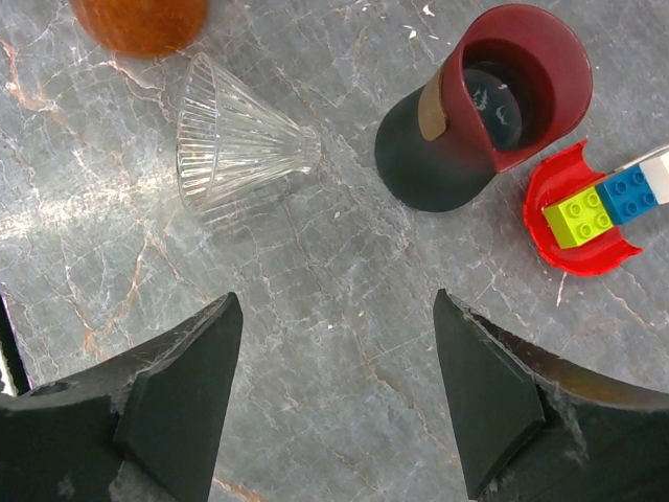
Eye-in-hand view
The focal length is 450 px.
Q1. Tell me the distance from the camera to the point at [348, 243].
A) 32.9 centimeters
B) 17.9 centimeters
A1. A

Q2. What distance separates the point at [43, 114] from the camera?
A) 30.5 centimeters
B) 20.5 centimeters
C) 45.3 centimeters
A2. A

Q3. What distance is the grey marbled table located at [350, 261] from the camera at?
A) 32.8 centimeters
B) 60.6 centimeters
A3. A

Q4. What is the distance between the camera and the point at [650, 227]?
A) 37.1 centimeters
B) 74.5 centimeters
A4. A

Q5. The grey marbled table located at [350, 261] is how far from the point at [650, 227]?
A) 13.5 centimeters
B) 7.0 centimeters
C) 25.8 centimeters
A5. C

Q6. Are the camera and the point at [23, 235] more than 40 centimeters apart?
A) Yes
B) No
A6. B

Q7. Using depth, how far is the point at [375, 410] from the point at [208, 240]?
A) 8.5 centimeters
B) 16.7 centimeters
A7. B

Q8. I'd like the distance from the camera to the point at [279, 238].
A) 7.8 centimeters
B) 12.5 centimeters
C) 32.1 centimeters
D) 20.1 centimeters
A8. C

